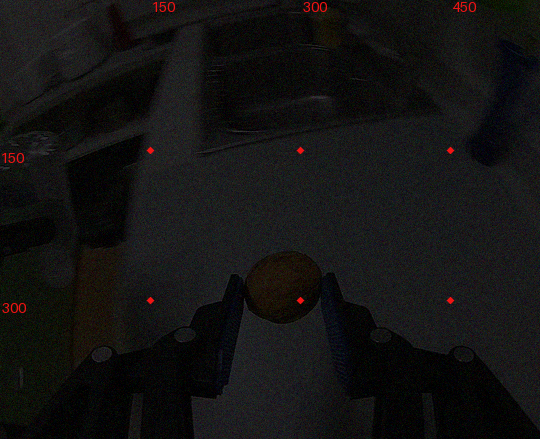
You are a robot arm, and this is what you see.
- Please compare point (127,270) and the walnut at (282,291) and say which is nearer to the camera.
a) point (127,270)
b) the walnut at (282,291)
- b
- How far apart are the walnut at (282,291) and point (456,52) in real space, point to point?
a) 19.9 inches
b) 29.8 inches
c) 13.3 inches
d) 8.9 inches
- a
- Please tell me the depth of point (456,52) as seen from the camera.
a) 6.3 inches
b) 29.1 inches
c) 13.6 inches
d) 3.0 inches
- c
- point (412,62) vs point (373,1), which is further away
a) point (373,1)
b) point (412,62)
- a
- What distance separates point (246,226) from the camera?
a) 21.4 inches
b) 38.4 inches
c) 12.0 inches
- c
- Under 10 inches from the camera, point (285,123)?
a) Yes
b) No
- b
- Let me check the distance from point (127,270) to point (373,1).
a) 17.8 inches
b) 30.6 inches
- b
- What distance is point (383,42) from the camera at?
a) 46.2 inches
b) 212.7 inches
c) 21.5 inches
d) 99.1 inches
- c
